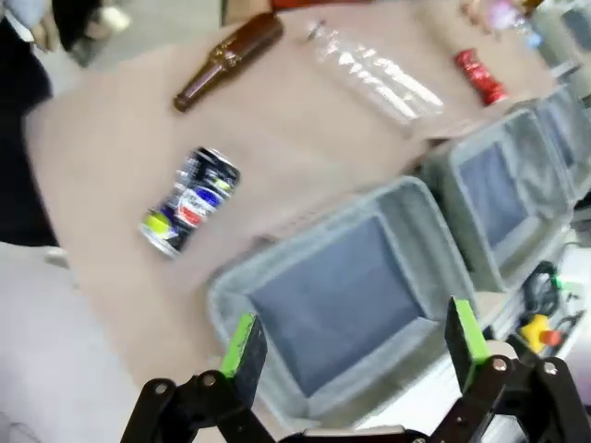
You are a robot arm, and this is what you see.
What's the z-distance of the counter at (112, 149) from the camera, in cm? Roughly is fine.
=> Close to 38 cm.
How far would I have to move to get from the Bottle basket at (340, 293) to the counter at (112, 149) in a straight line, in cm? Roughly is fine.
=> 35 cm or so.
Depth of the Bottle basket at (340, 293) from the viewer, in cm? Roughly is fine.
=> I'd say 42 cm.
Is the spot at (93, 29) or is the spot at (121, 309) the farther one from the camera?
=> The spot at (93, 29).
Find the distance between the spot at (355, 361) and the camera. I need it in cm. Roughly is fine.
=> 41 cm, roughly.
